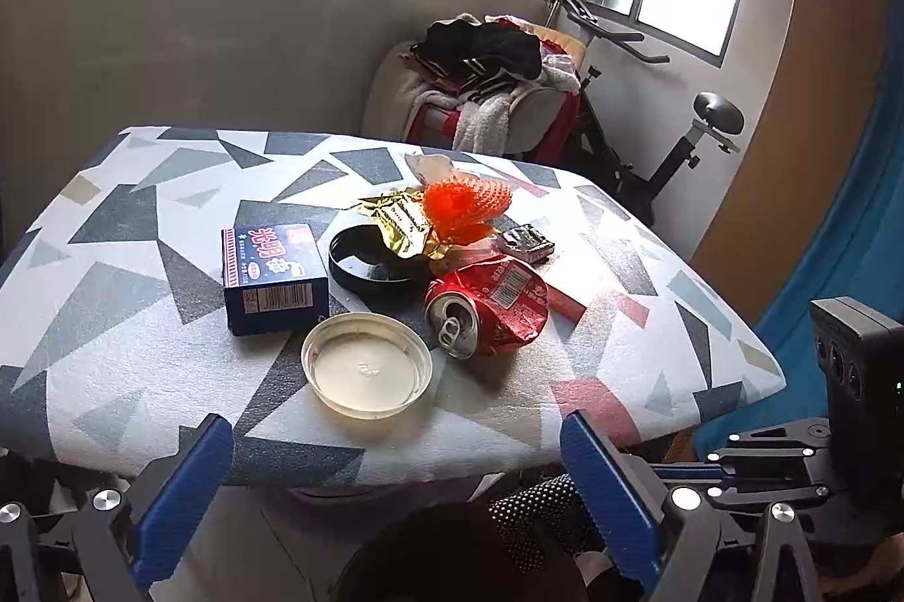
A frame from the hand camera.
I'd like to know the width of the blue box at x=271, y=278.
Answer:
Around 7.6 cm.
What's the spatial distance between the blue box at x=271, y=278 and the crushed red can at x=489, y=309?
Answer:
Around 15.8 cm.
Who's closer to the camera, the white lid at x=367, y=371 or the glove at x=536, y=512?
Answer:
The glove.
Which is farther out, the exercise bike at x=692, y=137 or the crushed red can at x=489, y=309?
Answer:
The exercise bike.
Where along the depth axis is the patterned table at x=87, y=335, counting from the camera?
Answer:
Around 25.4 cm.
